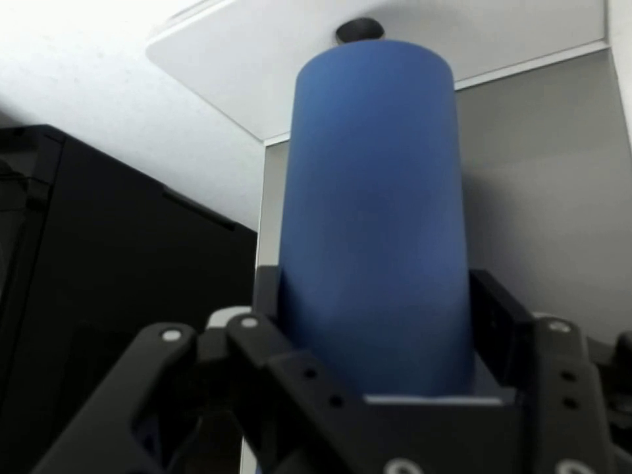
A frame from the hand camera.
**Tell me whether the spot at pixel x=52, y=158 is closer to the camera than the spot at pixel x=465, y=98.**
No

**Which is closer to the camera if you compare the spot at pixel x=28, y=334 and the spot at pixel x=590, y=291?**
The spot at pixel x=590, y=291 is closest.

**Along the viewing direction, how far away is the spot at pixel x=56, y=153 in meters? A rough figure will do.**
About 0.32 metres.

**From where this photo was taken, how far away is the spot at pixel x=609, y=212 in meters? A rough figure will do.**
That's 0.19 metres.

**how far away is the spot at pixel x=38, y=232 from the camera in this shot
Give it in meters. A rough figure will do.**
Roughly 0.30 metres from the viewpoint.

